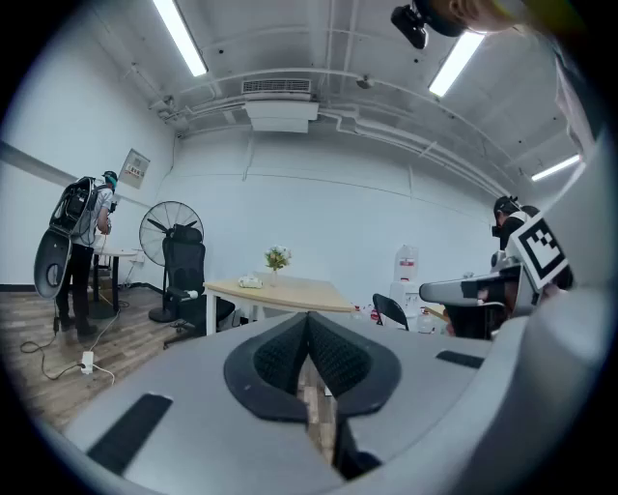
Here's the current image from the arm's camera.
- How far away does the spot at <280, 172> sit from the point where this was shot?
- The depth is 2.02 m.
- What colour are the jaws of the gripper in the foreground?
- The gripper's jaws are black.
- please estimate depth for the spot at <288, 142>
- Its depth is about 2.08 m.
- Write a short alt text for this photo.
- Wide-angle gripper view of people in a workroom
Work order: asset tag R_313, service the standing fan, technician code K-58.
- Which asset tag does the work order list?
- The work order lists asset tag R_313.
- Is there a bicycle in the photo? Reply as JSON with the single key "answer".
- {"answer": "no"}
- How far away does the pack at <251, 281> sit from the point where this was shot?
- About 0.98 m from the camera.
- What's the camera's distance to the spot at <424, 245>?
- I'd say 1.91 m.
